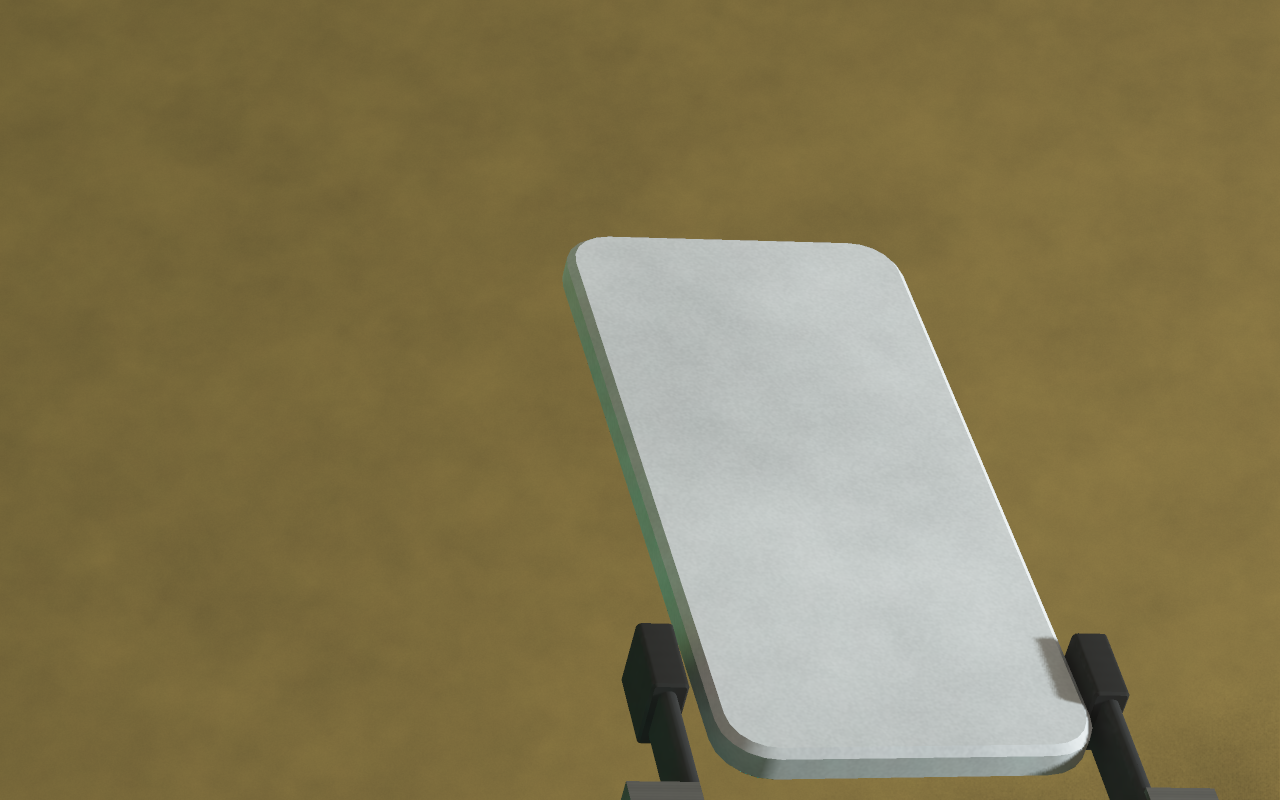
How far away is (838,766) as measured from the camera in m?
0.705

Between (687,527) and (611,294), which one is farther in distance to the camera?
(611,294)

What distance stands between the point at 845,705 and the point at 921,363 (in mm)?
107

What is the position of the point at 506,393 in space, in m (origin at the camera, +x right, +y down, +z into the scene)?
(-0.072, -0.004, 2.125)

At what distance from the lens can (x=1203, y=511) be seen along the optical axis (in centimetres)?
206.8

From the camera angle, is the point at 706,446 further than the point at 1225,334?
No

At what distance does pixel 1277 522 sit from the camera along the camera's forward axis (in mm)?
2063

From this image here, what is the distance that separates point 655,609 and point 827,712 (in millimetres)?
1326

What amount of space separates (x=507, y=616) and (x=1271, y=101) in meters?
0.557

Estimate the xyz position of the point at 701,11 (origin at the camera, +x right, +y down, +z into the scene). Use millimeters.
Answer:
(36, -228, 2297)

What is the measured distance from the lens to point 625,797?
0.681 m

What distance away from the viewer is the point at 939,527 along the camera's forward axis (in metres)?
0.758

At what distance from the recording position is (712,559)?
0.737 metres

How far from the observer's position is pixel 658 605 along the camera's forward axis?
2037mm

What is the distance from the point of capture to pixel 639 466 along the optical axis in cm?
75.4

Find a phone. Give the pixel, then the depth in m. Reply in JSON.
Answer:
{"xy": [819, 514], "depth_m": 0.753}

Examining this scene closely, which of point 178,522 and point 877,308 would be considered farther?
point 178,522

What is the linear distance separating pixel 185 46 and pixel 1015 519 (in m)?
0.580
